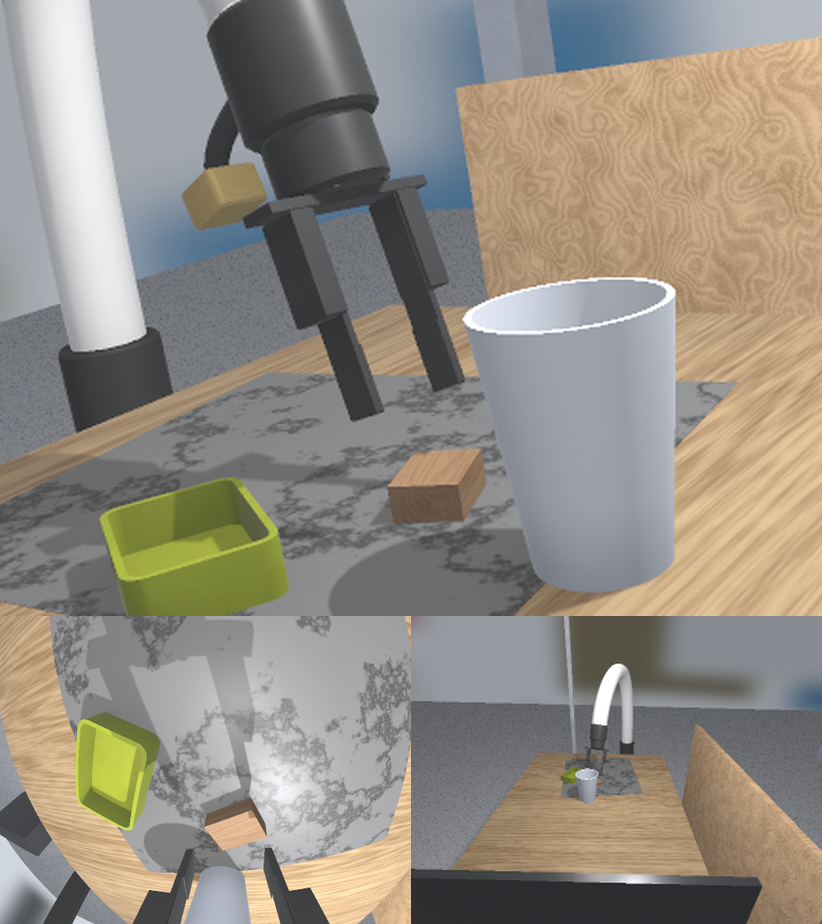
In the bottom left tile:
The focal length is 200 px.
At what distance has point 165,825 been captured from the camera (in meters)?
0.206

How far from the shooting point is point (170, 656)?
0.130 meters

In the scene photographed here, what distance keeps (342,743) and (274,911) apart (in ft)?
1.037

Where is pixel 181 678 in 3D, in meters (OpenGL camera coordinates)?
(-0.020, 0.068, -0.137)

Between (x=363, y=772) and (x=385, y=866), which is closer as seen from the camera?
(x=363, y=772)

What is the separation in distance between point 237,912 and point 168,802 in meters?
0.136

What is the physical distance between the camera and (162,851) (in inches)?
9.05

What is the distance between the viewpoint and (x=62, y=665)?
0.470ft

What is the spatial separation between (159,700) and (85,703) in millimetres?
80

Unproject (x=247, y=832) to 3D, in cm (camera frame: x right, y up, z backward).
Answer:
(3.7, -5.7, -16.8)

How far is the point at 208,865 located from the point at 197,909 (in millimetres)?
64

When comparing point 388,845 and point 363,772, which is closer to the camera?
point 363,772

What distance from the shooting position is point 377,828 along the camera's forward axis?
16.9 centimetres

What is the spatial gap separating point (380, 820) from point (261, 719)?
194 millimetres

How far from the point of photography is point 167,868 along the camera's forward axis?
246mm

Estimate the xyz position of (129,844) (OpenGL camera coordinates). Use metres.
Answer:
(-0.102, -0.097, -0.236)

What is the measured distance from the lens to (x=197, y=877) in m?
0.246

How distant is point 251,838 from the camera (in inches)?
6.72

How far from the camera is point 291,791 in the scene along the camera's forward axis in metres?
0.164

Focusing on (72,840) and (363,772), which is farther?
(72,840)

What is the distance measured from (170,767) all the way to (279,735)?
0.096 m

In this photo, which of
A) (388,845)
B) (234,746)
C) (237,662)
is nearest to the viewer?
(237,662)

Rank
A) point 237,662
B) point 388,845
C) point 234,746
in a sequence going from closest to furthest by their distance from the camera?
point 237,662 → point 234,746 → point 388,845
